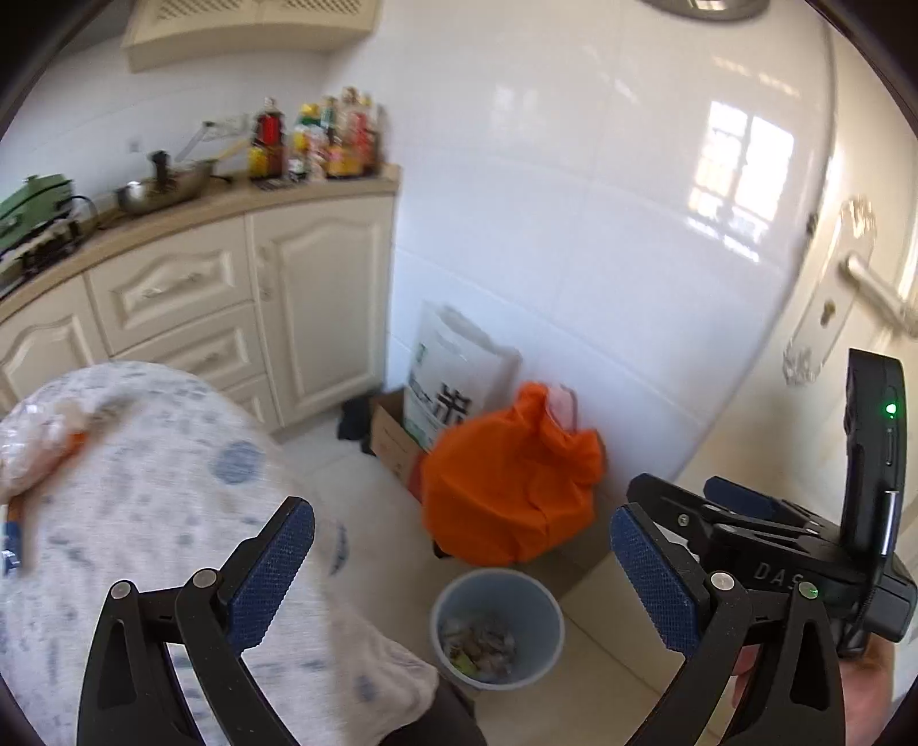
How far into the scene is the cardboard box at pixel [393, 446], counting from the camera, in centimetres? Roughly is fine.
100 centimetres

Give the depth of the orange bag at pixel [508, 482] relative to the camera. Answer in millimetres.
674 millimetres

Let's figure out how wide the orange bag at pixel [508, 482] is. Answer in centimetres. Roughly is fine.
37 centimetres

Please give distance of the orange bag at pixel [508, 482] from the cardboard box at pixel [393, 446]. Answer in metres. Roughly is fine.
0.43 metres

